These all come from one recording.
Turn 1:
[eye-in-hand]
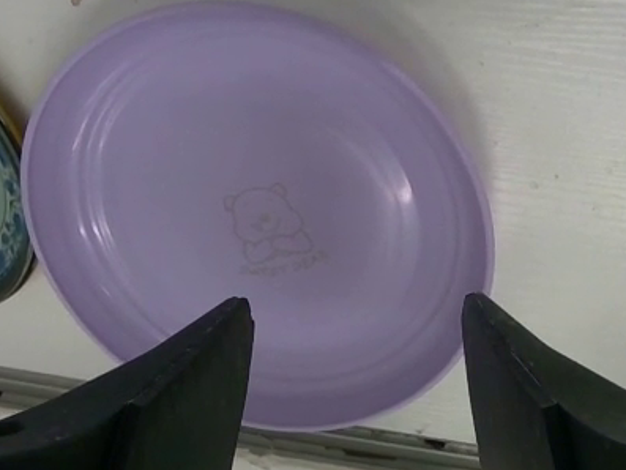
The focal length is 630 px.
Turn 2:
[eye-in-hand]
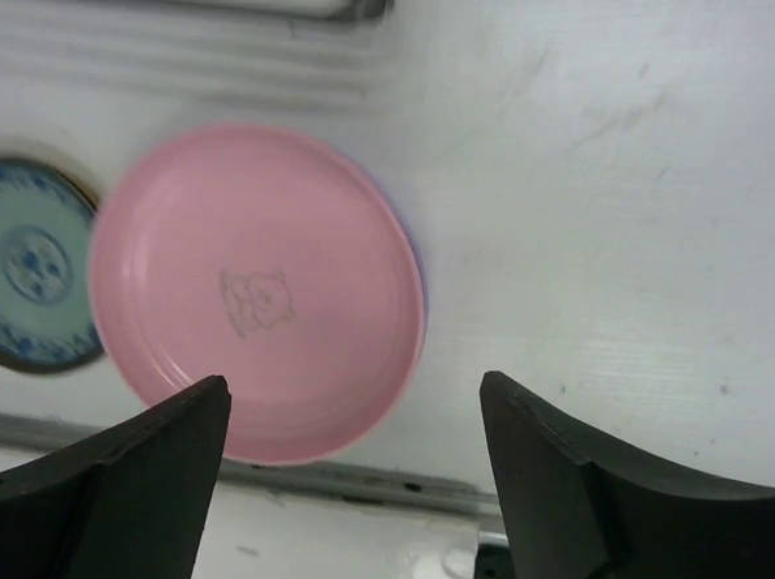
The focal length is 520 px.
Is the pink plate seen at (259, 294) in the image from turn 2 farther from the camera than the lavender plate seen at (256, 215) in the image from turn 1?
yes

